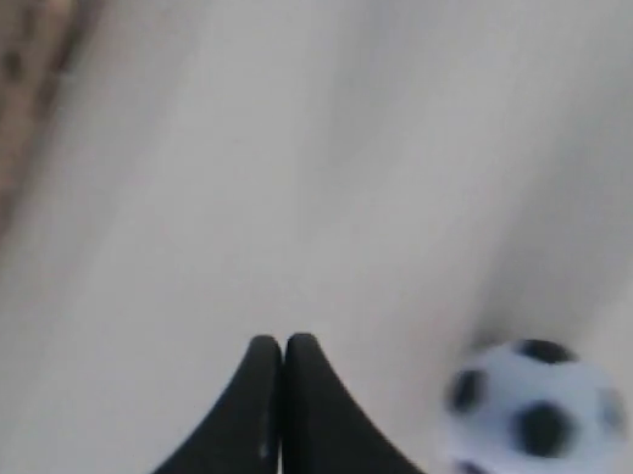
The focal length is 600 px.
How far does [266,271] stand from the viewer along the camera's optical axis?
13.7 cm

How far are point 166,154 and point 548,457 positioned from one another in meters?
0.096

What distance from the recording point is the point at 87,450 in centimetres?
14.2

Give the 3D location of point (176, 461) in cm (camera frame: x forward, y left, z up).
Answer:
(7.4, 1.7, -2.7)

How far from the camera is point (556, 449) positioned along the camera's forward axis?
0.116m

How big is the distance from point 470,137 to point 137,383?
9.4 cm

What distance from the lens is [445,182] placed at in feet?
0.446

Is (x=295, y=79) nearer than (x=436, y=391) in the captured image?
Yes

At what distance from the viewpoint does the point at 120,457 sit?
14.3 centimetres

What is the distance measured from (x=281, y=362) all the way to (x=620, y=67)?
0.320 ft

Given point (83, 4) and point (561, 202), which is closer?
point (83, 4)

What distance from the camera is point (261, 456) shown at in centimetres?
7.6

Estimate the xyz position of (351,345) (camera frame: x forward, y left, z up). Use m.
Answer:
(0.143, -0.008, -0.026)

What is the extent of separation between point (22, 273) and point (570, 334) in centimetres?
12.7

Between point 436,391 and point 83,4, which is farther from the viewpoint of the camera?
point 436,391

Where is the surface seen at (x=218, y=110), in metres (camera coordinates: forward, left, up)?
(0.128, 0.021, 0.027)

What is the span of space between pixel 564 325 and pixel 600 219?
26 mm

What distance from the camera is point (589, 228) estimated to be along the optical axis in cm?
14.2

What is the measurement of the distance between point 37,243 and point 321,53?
7.4cm

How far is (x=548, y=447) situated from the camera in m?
0.116

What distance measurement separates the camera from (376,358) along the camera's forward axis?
144 millimetres
